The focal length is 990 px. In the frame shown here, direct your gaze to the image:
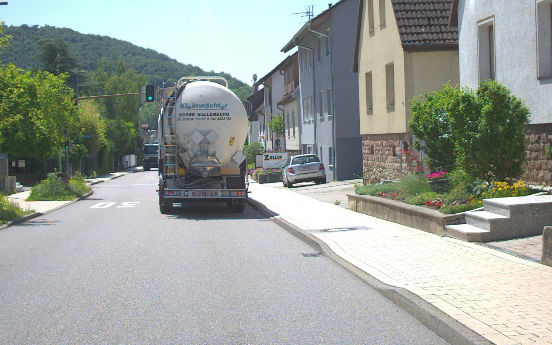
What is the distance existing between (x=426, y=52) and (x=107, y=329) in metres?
22.0

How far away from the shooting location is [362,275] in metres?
12.6

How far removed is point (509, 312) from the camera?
8.60 meters

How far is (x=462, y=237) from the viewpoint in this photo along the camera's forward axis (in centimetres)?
1516

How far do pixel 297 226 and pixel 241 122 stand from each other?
6.26 m

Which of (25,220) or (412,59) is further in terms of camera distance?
(412,59)

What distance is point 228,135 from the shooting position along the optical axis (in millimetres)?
26638

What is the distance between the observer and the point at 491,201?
16.0 metres

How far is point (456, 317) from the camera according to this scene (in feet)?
27.8

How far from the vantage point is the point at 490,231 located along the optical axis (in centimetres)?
1470

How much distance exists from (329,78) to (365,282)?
37.5 m

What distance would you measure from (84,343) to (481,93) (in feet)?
45.9

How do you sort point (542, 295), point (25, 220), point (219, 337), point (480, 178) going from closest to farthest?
1. point (219, 337)
2. point (542, 295)
3. point (480, 178)
4. point (25, 220)

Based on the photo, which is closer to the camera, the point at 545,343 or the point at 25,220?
the point at 545,343

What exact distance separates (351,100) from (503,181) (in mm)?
27095

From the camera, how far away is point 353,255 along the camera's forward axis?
1483 centimetres

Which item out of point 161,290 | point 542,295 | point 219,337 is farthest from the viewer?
point 161,290

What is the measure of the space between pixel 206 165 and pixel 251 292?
1522 centimetres

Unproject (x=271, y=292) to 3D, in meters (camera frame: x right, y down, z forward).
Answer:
(-0.03, 1.39, 11.18)

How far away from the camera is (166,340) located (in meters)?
8.15

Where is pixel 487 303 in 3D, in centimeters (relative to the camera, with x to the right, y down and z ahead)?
(198, 124, 912)

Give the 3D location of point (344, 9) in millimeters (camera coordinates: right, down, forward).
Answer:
(3177, -7104, 44194)

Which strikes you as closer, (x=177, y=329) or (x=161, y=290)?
(x=177, y=329)
